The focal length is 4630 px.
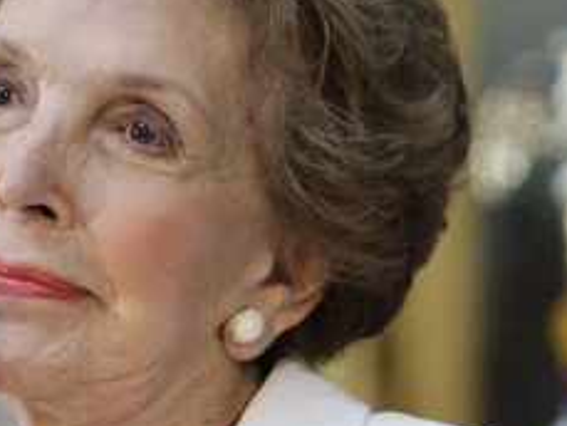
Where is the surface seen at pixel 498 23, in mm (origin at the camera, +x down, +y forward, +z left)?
(-592, 14482, -674)

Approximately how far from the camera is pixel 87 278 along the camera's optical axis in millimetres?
4696

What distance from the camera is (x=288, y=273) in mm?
5151

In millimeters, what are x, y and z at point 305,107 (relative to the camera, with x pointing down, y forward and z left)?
(-114, 5017, -24)

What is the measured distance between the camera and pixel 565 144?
46.8 feet

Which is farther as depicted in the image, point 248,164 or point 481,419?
point 481,419

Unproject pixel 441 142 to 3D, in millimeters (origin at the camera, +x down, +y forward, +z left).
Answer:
(-80, 5242, -179)

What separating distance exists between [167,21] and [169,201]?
22 cm

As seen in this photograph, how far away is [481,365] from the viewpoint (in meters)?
14.4

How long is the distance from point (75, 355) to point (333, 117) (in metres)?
0.52

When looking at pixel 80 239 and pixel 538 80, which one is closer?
pixel 80 239

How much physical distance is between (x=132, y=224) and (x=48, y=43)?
0.28 meters

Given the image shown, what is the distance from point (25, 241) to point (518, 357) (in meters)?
9.71

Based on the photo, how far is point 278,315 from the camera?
5129 millimetres

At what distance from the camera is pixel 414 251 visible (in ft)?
17.6

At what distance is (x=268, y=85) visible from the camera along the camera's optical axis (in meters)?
5.00

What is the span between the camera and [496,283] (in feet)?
47.2

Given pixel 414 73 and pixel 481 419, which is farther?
pixel 481 419

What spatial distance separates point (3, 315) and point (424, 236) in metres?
0.84

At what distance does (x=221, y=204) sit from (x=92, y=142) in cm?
19

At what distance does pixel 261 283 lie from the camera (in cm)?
508
